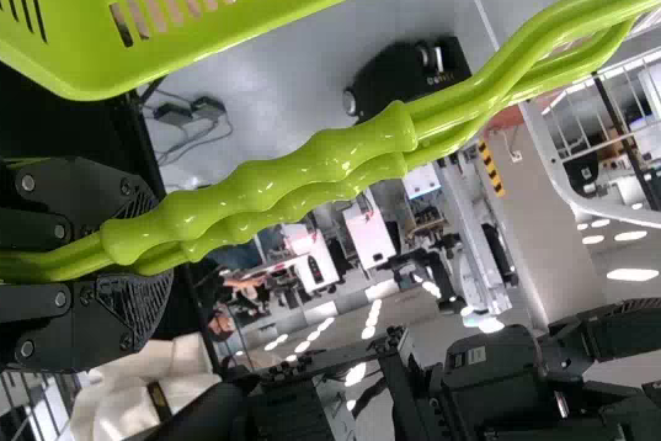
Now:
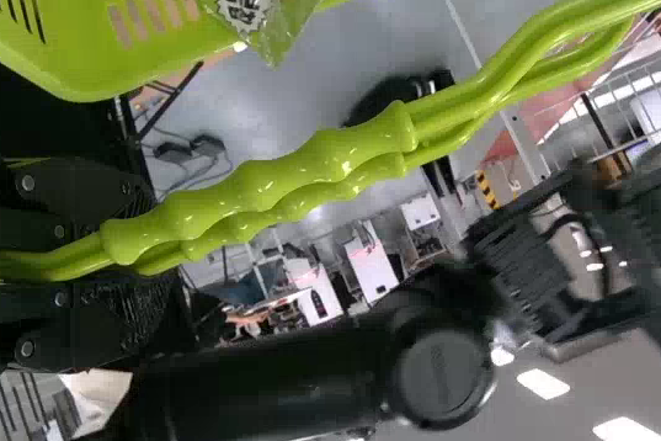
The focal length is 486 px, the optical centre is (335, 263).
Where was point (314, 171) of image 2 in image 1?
moved
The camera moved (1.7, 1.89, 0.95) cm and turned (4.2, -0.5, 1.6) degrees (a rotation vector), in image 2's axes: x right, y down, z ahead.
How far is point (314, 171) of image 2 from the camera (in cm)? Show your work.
In image 1: it moved, so can't triangulate
Depth ≈ 15.2 cm
